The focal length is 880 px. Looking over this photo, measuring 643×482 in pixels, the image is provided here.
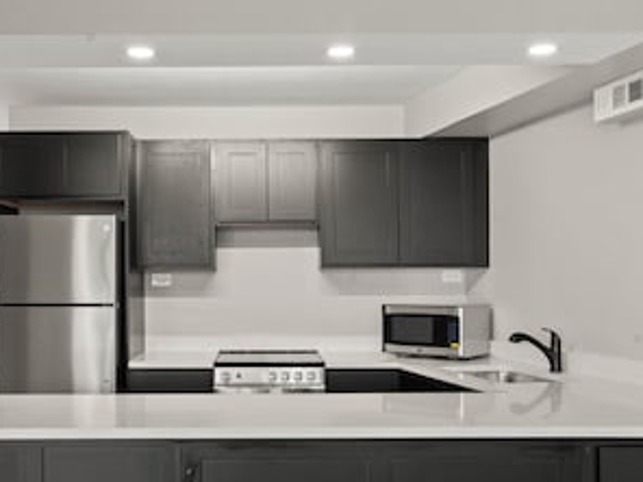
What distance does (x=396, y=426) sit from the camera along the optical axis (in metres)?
2.64

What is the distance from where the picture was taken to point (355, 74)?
4.79 m

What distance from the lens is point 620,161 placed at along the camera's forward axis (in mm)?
3965

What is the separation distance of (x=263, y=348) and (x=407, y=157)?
146cm

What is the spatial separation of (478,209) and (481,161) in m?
0.28

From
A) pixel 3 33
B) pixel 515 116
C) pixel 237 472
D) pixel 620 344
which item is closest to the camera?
pixel 237 472

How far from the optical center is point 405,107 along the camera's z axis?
5.56m

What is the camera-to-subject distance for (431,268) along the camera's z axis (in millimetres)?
5391

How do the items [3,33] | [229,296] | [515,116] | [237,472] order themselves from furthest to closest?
[229,296] > [515,116] > [3,33] > [237,472]

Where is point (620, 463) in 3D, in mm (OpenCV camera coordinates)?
(899, 674, 2668)

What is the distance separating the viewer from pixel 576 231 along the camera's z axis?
4.34m

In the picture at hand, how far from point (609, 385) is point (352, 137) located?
7.81ft

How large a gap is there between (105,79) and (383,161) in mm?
1654

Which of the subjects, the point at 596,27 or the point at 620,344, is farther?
the point at 620,344

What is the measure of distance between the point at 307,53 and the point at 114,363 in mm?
2107

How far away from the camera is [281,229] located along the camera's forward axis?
18.1 ft

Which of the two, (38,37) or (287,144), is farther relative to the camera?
(287,144)

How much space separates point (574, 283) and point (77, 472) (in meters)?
2.65

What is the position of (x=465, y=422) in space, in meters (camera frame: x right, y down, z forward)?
(0.44, 0.56, 2.69)

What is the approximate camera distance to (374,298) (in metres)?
5.63

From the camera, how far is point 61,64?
3522 millimetres

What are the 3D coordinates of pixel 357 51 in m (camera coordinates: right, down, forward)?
(0.13, -0.71, 3.43)
